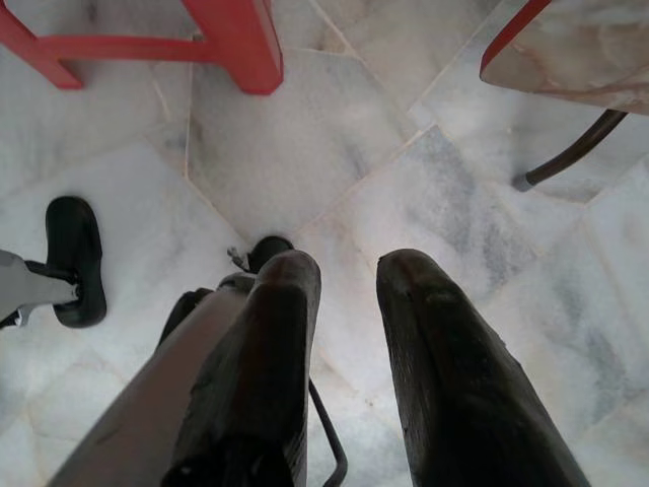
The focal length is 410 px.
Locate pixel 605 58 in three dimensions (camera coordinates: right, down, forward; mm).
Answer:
(191, -122, 275)

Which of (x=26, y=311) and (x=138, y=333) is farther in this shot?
(x=138, y=333)

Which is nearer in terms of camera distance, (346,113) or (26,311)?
(26,311)

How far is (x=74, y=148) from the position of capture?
2.022ft

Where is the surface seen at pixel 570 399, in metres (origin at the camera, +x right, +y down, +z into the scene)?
(0.415, 0.270, 0.686)

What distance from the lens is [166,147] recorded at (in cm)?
62.2

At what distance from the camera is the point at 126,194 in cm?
62.5

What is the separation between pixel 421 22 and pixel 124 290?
0.619 metres

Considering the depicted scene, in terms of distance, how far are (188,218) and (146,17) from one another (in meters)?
0.301

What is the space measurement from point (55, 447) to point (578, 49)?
33.61 inches

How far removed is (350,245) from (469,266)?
0.648 feet

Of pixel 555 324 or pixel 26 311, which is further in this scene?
pixel 555 324

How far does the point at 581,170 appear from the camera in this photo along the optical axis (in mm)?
661

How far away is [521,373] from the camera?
0.214 ft

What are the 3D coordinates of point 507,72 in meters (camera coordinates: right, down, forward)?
(0.144, -0.130, 0.320)

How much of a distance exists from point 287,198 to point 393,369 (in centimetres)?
56.4

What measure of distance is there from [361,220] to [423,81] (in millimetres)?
237

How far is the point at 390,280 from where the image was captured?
0.286 feet

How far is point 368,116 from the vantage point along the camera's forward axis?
0.639 metres

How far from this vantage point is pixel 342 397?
66.4 centimetres

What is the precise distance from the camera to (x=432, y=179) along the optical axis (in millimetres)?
652
